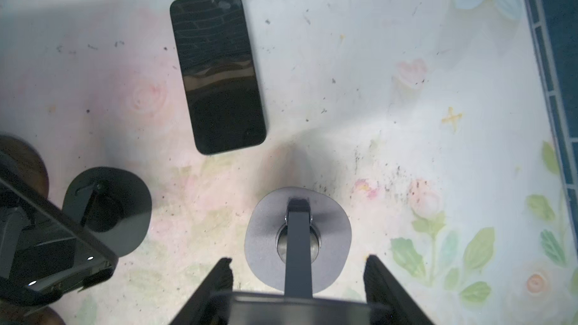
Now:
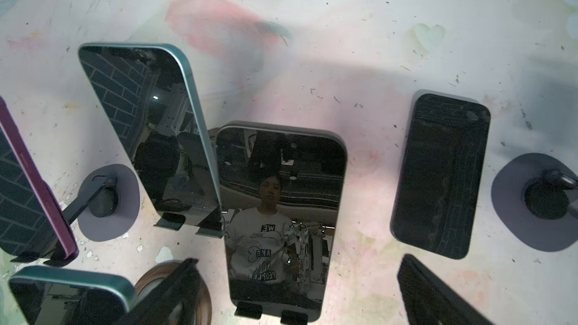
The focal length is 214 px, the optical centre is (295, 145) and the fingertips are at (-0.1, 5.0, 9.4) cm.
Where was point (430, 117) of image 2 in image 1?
[189, 23]
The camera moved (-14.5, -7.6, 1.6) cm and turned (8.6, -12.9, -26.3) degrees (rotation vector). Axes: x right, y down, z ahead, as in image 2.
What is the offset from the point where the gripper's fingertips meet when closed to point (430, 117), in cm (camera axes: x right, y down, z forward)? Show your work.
Match in image 1: (189, 23)
Lens distortion: small
Corrected for the turn = (189, 23) rotated by (-8.6, 12.9, 26.3) degrees = (296, 47)
Shift in x = 296 - 430 = -134 px
Pixels from centre = 296 - 295 = 1 px
Depth = (focal length * move right - pixels from centre * move ahead) / shift = (214 * (-14.5) - 1 * 1.6) / (-134) = (-3103 - 1.6) / (-134) = -3104.6 / (-134) = 23.2 cm
Right of the camera ~ 14.8 cm
Down from the camera ~ -2.9 cm
From the fingertips = (right, down, depth) - fingertips = (14.8, -2.9, 23.2) - (-0.1, 5.0, 9.4) = (14.9, -7.9, 13.8) cm
Would closing now pinch that exact spot? no
